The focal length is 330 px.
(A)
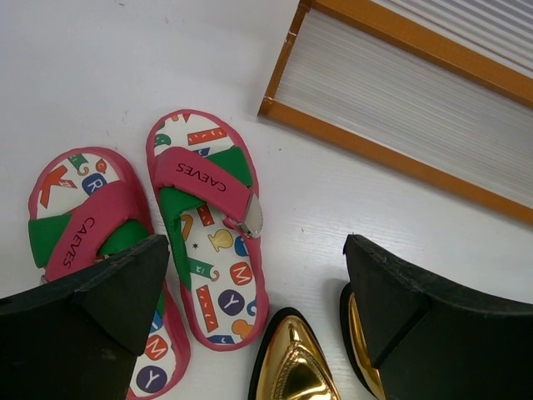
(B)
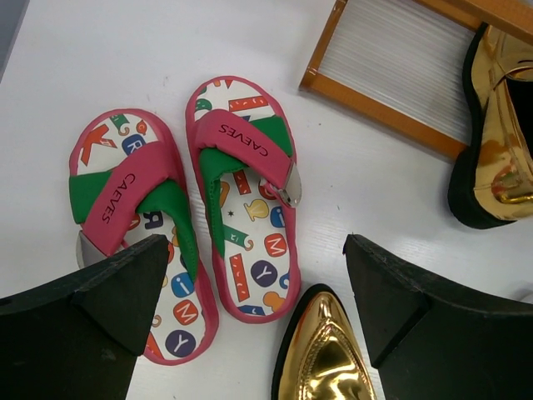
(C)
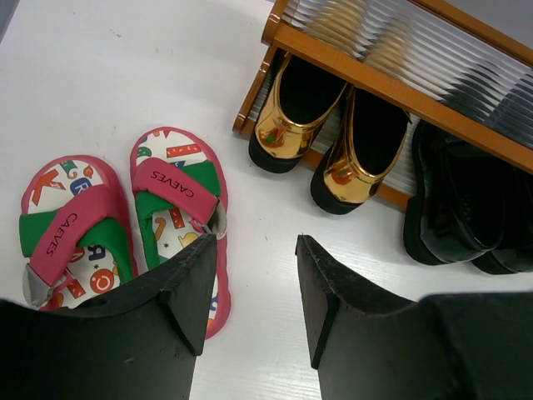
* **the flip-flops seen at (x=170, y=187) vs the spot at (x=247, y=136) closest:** The flip-flops seen at (x=170, y=187)
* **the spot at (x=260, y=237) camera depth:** 0.427 metres
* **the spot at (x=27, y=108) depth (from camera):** 0.403 metres
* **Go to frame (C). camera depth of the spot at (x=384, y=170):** 0.339 metres
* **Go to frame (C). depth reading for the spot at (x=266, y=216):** 0.434 metres
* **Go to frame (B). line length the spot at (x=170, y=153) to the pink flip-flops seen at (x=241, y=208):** 0.089 metres
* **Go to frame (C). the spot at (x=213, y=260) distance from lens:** 0.153 metres
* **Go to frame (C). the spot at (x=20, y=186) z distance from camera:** 0.384 metres
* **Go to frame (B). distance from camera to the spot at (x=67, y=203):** 0.336 metres
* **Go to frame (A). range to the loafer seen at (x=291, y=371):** 0.314 metres
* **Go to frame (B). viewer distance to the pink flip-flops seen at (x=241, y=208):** 0.323 metres
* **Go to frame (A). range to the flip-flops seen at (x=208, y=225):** 0.334 metres
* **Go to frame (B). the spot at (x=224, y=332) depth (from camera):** 0.342 metres
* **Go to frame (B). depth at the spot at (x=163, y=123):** 0.343 metres
